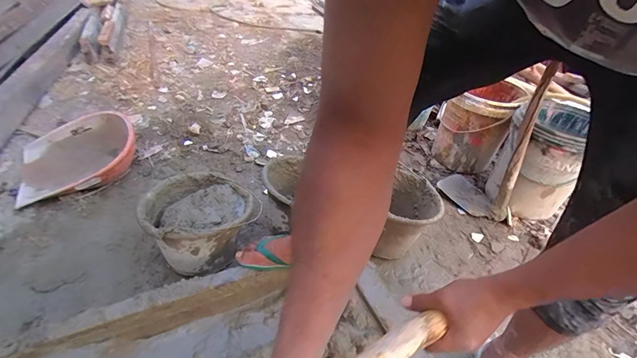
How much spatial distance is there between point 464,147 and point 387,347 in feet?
3.97

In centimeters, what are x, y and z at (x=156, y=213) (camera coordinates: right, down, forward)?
(-47.8, 10.1, 90.7)

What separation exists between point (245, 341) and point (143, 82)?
1.66 metres

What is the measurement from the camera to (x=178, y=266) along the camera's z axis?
89.4 cm

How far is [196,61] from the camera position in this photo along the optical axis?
217.2cm

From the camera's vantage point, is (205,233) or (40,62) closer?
(205,233)

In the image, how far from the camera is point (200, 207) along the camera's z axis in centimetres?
87.6

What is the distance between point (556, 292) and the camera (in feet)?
1.13

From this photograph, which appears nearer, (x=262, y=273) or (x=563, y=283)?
(x=563, y=283)

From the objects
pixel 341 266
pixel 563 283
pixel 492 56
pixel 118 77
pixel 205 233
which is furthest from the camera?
pixel 118 77

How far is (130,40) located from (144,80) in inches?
30.67

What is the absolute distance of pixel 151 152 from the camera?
52.82 inches

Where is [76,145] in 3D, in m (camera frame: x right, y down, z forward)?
(-1.026, -0.143, 1.293)

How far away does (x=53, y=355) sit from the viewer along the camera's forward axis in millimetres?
627

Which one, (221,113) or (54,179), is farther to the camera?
(221,113)

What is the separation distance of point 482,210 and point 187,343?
1.15 metres

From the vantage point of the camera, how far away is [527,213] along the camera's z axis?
1225 millimetres

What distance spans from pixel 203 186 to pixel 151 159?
0.47 metres

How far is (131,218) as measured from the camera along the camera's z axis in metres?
1.05

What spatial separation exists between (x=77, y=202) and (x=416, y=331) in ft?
3.88

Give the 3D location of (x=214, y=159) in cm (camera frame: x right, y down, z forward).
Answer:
(-46.3, -8.6, 136.6)

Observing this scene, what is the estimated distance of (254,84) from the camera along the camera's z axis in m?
2.00

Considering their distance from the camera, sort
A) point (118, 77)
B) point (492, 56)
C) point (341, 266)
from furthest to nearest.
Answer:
point (118, 77) → point (492, 56) → point (341, 266)
